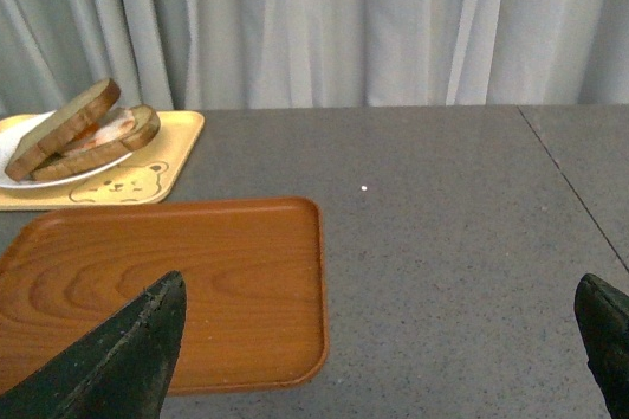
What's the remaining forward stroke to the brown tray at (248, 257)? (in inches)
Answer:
The gripper's remaining advance to be level with the brown tray at (248, 257) is 10.9in.
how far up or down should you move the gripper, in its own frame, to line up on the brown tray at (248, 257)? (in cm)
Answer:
The gripper's vertical error to the brown tray at (248, 257), expressed in its own frame, is 22.0cm down.
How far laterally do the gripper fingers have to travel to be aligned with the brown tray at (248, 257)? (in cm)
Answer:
With respect to the gripper tips, the lateral displacement of the brown tray at (248, 257) is 9.8cm to the left.
